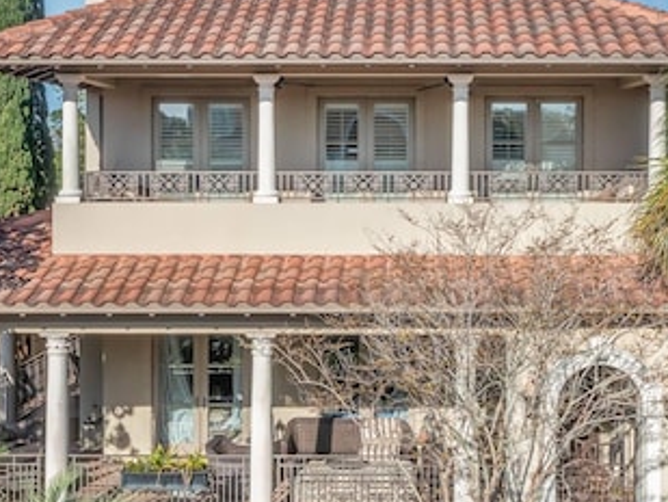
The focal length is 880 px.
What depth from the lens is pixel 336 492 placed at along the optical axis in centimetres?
1472

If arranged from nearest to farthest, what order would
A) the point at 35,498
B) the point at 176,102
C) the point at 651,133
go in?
the point at 35,498 < the point at 651,133 < the point at 176,102

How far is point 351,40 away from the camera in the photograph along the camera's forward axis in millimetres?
14818

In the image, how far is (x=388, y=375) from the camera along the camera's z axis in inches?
503

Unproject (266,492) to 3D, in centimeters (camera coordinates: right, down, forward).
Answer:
(-103, 375, 1422)

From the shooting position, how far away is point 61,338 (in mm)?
14326

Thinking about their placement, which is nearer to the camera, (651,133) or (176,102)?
(651,133)

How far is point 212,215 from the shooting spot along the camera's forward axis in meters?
15.4

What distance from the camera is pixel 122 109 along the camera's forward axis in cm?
1764

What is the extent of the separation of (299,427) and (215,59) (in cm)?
665

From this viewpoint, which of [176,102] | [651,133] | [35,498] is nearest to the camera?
[35,498]

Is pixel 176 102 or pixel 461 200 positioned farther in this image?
pixel 176 102

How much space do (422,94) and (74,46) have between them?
6577mm

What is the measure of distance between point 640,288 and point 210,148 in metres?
8.86

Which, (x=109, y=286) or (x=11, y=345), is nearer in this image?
(x=109, y=286)

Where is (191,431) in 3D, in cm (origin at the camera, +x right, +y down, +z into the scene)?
(-283, 357, 1808)

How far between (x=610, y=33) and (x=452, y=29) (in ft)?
8.95

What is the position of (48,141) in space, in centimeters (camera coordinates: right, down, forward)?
(-999, -387, 3128)

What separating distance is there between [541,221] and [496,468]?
17.4 ft

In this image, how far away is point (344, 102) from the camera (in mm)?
17525

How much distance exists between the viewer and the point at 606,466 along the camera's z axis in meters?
15.3

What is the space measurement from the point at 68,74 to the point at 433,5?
6.72 meters

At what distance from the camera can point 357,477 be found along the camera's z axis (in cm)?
1465
